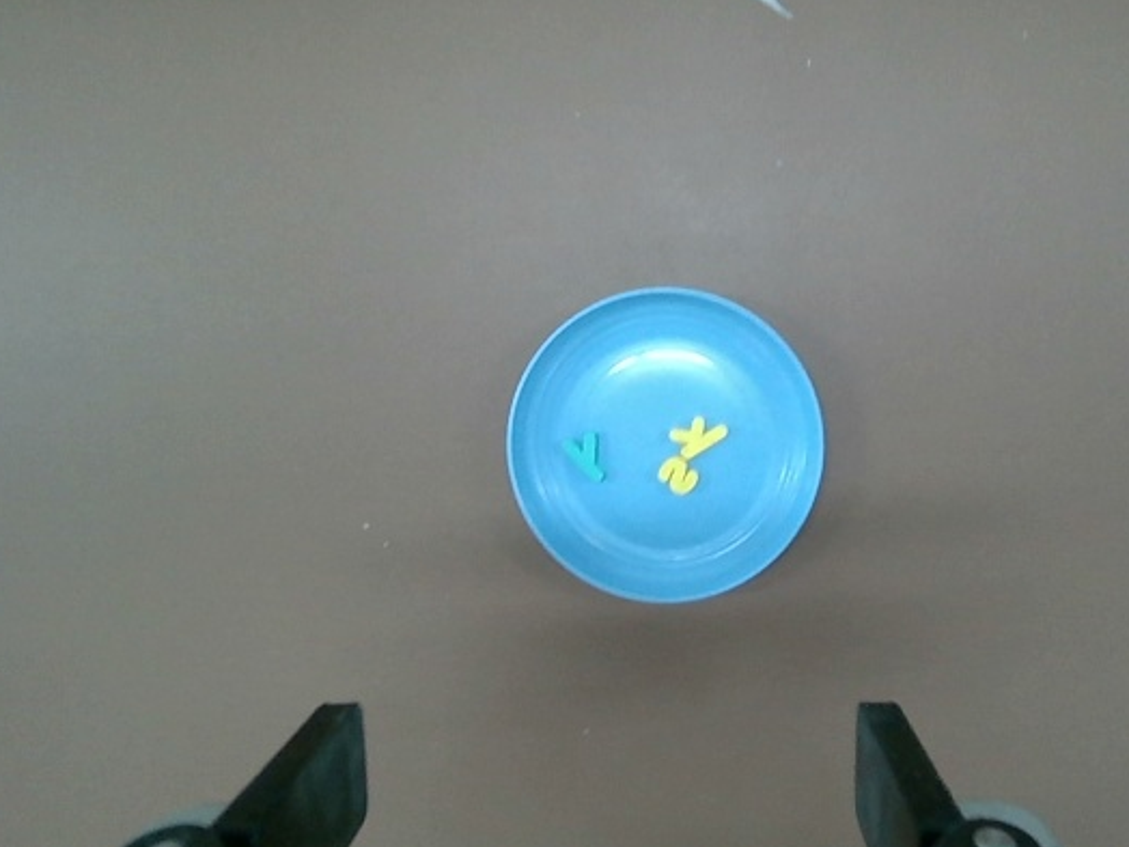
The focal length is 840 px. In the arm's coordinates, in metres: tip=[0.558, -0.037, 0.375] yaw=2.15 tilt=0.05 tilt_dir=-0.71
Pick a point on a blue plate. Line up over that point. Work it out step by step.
Blue plate: pixel (666, 417)
Spot straight below the gripper: (676, 443)
Error right in the picture ~ -0.006 m
Error up in the picture ~ 0.017 m
Picture right, in the arm's axes = (cos(yaw), sin(yaw)) = (cos(2.15), sin(2.15)) = (-0.547, 0.837)
Picture up, in the arm's axes = (-sin(yaw), cos(yaw)) = (-0.837, -0.547)
Move = error right * picture right + error up * picture up = -0.006 * (-0.547, 0.837) + 0.017 * (-0.837, -0.547) = (-0.011, -0.014) m
New position = tip + move = (0.558, -0.037) + (-0.011, -0.014) = (0.547, -0.051) m
Distance to move = sqrt((-0.011)**2 + (-0.014)**2) = 0.018 m
Lined up already (within 0.02 m)? 0.018 < 0.02, so yes
